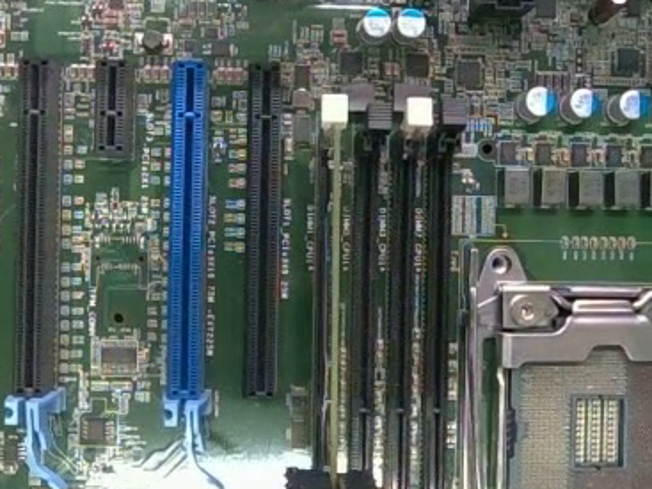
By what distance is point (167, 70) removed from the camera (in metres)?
0.20

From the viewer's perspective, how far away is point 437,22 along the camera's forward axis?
0.20 meters

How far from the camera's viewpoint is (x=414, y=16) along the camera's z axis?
0.629 ft

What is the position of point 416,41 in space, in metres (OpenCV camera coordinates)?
(0.026, -0.059, 0.202)

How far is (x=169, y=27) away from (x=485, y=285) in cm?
11.6

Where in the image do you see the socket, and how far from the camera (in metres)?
(601, 420), 0.204 metres

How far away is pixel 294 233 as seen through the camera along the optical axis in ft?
0.66

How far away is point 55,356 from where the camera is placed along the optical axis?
0.20 metres

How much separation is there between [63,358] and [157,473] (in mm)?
42

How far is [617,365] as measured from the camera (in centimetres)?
20.3

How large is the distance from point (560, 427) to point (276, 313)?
8.8 cm

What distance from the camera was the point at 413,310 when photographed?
7.90 inches

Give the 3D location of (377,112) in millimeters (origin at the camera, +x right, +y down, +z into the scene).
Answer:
(13, -34, 183)

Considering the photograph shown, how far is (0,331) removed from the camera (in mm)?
194

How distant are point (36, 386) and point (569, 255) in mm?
156
